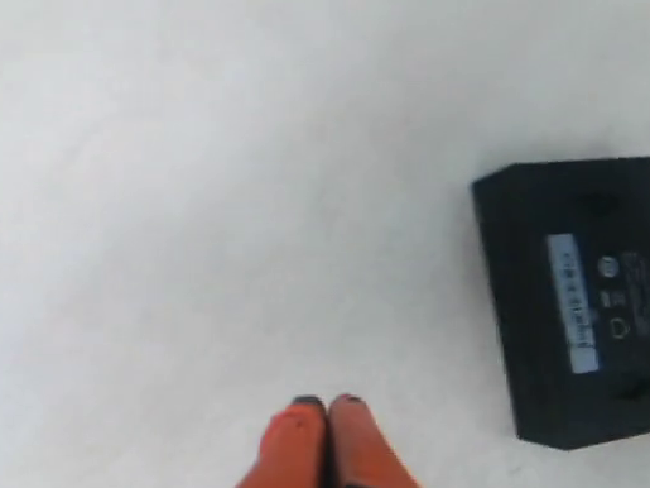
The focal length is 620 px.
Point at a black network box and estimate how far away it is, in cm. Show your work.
Location: (576, 245)
Opposite edges: (561, 162), (613, 439)
Size in the image = sqrt((613 - 561)^2 + (439 - 162)^2) = 282 px
Actual size: about 8.4 cm
Depth = focal length * actual size / size in the image = 620 * 8.4 / 282 = 18.5 cm
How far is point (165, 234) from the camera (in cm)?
17.2
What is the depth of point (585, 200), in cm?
18.9
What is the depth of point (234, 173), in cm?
18.0
